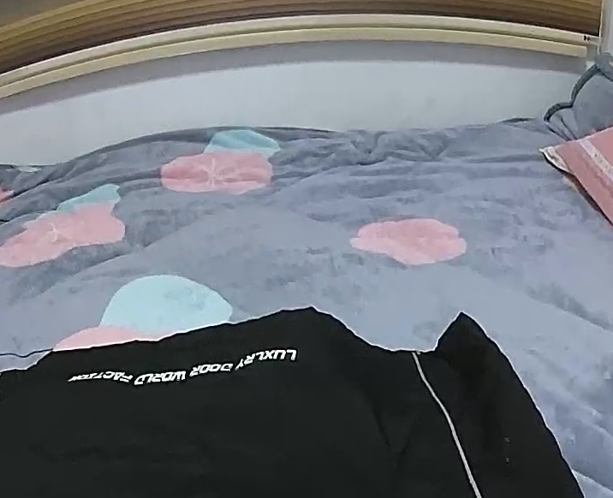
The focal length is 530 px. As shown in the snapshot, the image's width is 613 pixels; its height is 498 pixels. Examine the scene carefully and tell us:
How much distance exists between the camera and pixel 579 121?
958 mm

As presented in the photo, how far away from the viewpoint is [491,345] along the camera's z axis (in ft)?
1.153

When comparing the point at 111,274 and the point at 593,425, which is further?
the point at 111,274

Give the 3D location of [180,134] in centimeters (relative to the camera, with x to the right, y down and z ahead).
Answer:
(-24.0, -22.7, 97.6)

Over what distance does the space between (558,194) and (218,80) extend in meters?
0.633

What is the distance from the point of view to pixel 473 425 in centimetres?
29.6

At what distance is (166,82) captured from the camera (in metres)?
0.948

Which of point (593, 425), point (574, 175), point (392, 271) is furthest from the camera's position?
point (574, 175)

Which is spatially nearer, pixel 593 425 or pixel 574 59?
pixel 593 425

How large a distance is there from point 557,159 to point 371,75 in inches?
15.07

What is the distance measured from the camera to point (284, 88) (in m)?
0.984

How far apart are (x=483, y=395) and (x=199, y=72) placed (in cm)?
83.3

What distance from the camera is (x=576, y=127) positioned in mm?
956

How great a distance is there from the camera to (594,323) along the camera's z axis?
474mm

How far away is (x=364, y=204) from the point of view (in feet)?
2.378

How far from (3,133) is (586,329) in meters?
1.055

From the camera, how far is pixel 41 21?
85.4cm

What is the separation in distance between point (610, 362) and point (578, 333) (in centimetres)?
4.7

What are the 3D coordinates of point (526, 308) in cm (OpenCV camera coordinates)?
(22.1, 5.3, 49.6)

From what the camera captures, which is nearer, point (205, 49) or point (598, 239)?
point (598, 239)

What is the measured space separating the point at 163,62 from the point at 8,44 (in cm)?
32.2

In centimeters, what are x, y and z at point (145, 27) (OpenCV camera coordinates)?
(-29.8, -42.9, 89.4)

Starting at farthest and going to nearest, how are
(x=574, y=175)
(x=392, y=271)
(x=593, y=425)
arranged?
(x=574, y=175), (x=392, y=271), (x=593, y=425)
